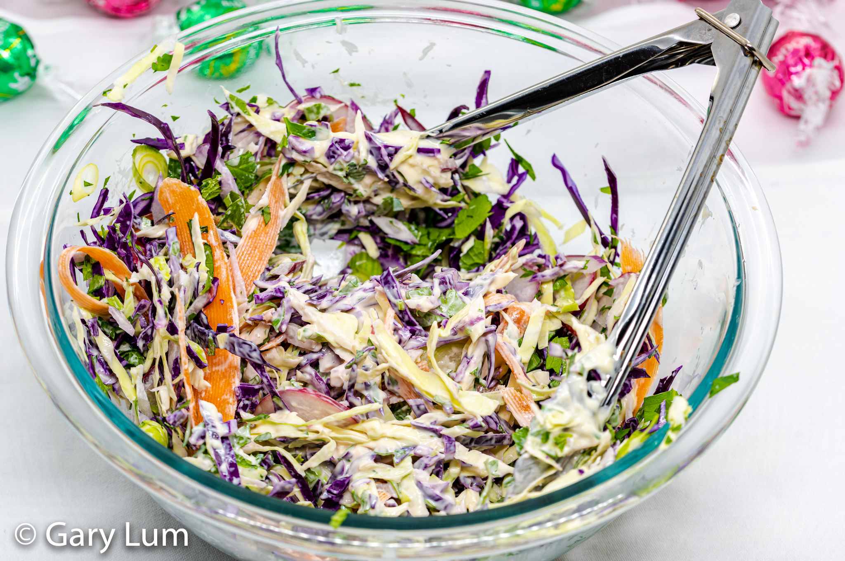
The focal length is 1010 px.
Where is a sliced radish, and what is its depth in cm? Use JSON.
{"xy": [313, 406], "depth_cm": 33.4}
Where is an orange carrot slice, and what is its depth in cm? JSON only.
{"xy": [225, 297], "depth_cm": 34.8}
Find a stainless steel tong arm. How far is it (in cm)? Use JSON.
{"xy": [586, 80], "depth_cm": 35.9}
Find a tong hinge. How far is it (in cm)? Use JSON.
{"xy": [737, 39], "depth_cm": 32.5}
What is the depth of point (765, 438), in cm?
40.4
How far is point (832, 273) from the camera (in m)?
0.451
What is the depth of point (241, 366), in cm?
34.4
